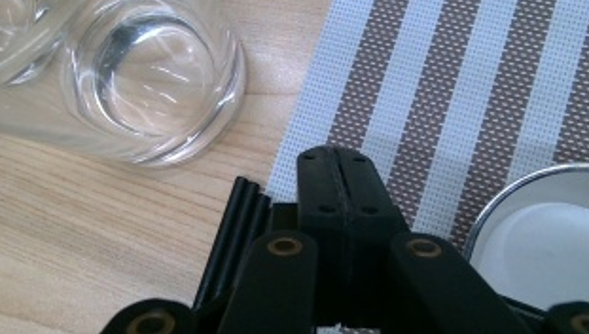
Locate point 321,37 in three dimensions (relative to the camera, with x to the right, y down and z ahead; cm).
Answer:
(0.9, -4.5, 14.3)

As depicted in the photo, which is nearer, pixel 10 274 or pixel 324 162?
pixel 324 162

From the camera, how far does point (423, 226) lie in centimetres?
12.8

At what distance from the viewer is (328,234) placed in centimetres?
7.9

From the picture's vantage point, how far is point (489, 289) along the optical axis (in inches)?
2.45

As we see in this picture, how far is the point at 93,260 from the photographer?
0.14 metres

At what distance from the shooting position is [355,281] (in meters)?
0.08

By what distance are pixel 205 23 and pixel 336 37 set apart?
0.04m

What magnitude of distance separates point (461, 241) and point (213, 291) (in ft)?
0.26

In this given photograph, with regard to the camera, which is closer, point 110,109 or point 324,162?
point 324,162

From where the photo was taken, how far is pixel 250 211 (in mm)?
134

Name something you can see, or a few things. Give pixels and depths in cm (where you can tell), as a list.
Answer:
- clear glass [152, 74]
- black chopsticks [239, 221]: 13.4 cm

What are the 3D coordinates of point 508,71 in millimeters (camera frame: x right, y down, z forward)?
(69, -31, 131)

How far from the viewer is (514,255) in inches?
4.73

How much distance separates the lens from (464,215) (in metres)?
0.13

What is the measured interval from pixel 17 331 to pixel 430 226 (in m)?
0.15

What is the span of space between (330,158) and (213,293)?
0.198 feet
